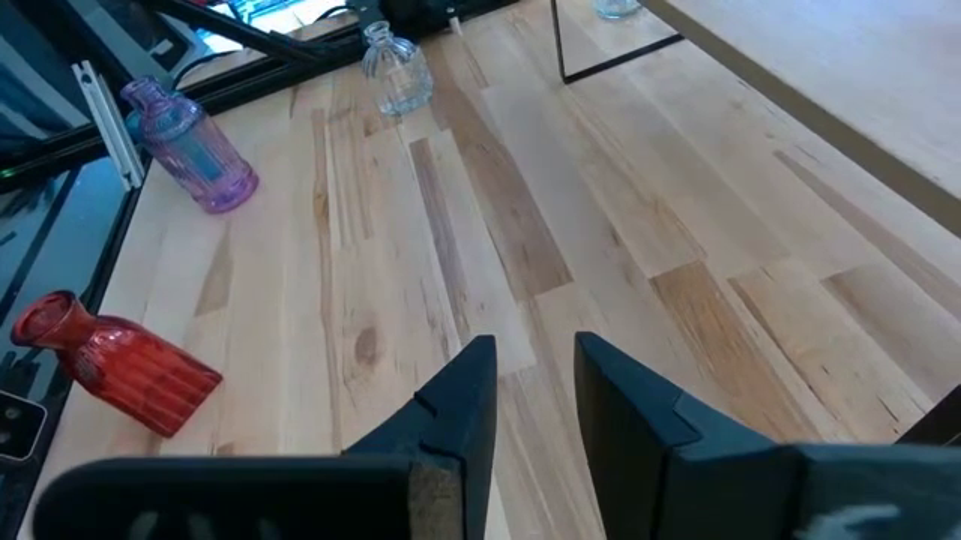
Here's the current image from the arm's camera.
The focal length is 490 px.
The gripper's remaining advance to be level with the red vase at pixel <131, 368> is 17.0 centimeters.
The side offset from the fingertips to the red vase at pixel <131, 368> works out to 23.9 centimeters to the left.
